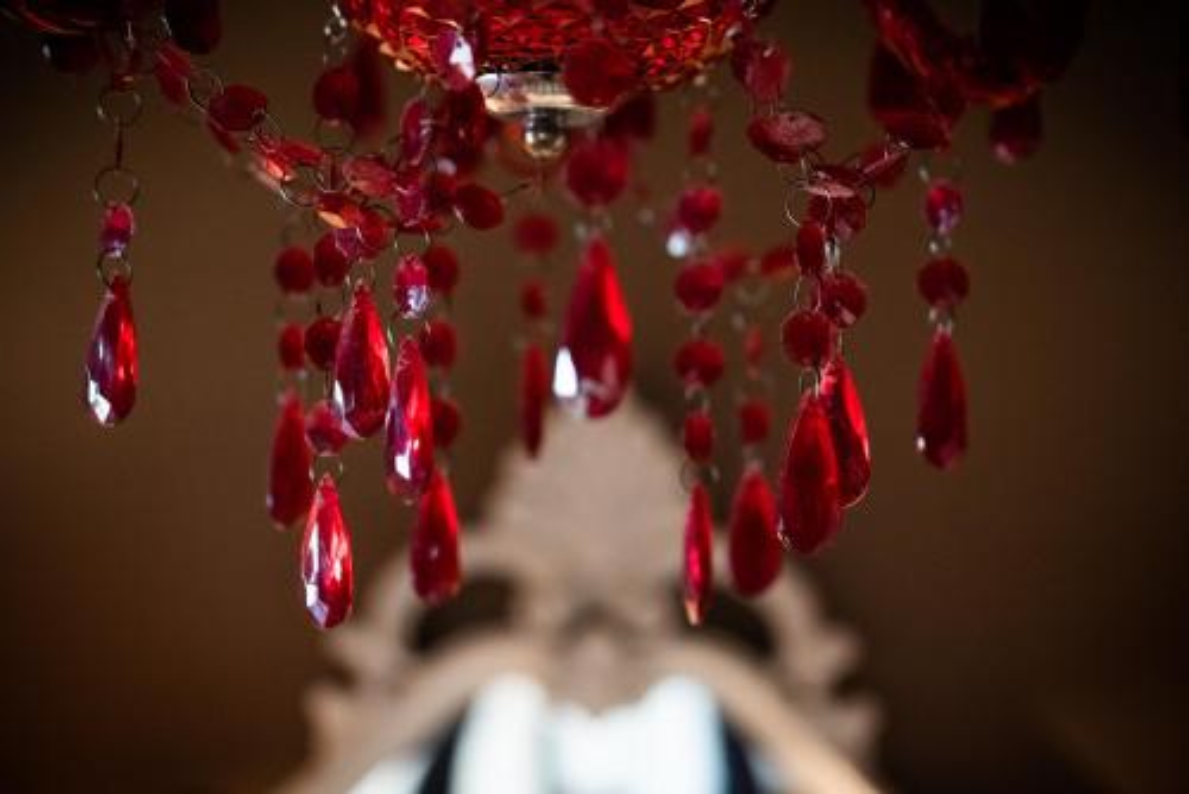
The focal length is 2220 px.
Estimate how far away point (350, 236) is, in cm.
57.5
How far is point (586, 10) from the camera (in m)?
0.540
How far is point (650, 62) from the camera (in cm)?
57.5
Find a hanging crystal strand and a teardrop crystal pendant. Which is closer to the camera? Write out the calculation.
Hanging crystal strand: at (112, 255), depth ~ 59.3 cm
Teardrop crystal pendant: at (595, 338), depth ~ 52.0 cm
Compare the depths: 52.0 < 59.3
Closer: teardrop crystal pendant
